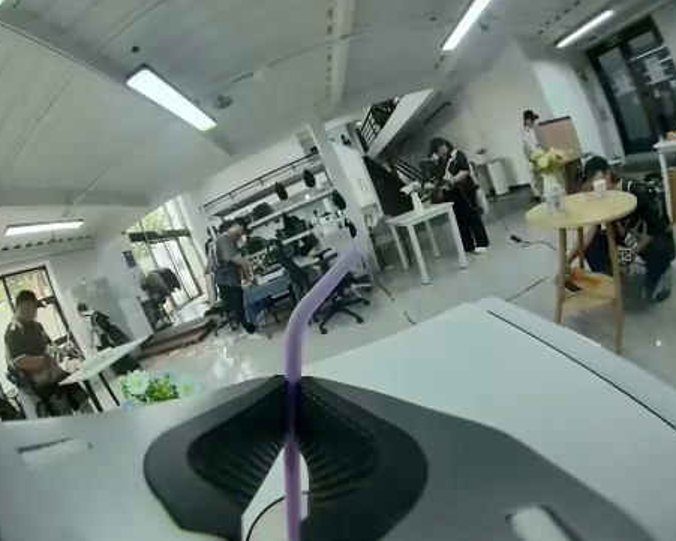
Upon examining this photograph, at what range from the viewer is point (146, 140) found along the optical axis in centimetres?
189.6

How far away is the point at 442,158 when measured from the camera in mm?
2543

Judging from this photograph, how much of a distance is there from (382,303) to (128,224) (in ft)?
15.304

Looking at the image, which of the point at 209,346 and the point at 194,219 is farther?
the point at 194,219

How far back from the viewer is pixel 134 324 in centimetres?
364.2

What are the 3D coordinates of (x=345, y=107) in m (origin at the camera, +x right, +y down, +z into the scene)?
(0.205, -2.647, 3.267)

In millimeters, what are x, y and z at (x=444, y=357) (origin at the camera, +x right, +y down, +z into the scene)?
(184, 146, 368)

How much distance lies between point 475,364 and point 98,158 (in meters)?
3.505

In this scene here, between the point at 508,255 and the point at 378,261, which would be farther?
the point at 378,261

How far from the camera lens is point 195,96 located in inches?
69.42

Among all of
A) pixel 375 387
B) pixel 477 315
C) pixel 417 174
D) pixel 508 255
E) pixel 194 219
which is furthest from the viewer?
pixel 417 174

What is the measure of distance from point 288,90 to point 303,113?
64.4 centimetres

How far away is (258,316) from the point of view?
2721 mm

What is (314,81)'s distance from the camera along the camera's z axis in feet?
8.338

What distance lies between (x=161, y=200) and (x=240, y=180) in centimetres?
168.5

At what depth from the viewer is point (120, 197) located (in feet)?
8.589

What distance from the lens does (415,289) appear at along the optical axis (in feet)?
8.065

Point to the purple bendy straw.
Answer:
(291, 459)
